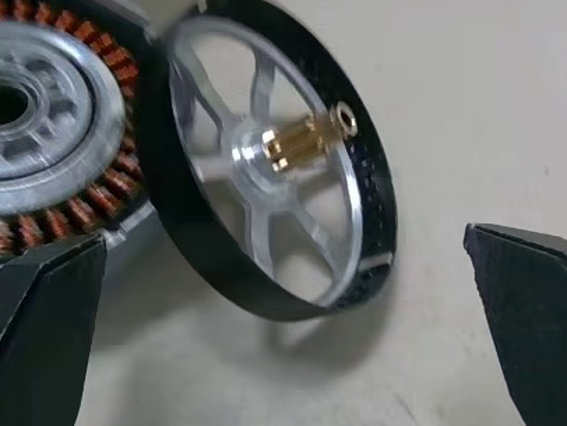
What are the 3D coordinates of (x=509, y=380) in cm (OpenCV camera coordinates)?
(3.5, 2.7, 9.3)

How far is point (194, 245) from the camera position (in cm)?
11.3

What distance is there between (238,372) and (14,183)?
70mm

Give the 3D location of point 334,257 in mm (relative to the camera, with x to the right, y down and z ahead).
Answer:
(14, 12, 155)

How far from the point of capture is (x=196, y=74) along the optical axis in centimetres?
13.6

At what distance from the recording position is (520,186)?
0.203 meters

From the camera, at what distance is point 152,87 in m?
0.113

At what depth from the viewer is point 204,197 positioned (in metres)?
0.107

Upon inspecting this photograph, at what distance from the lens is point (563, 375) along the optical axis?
0.261ft

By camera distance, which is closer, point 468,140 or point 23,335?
point 23,335

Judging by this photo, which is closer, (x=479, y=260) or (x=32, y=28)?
(x=479, y=260)

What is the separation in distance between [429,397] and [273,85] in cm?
9.6

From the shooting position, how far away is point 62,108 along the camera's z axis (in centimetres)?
12.9

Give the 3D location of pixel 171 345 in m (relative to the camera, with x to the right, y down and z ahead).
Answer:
(-0.028, 0.033, 0.136)

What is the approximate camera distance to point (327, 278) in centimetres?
15.8

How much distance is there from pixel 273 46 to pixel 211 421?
102mm

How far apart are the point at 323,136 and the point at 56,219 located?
68 mm

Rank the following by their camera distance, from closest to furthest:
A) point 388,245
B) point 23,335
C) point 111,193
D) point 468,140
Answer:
point 23,335
point 111,193
point 388,245
point 468,140

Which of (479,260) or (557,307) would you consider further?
(479,260)

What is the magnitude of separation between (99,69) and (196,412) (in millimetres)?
89

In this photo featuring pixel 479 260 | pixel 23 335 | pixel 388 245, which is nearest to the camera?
pixel 23 335

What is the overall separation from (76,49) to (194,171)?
5.9cm

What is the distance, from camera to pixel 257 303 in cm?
11.9
